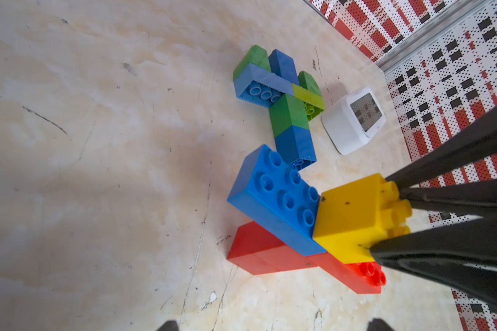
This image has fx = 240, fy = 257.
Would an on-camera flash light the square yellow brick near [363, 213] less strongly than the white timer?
no

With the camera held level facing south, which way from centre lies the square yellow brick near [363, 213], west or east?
west

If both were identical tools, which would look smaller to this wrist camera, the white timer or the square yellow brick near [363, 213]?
the white timer

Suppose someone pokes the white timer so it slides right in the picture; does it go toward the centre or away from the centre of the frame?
away from the centre

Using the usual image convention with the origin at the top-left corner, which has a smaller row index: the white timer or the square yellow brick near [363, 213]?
the white timer

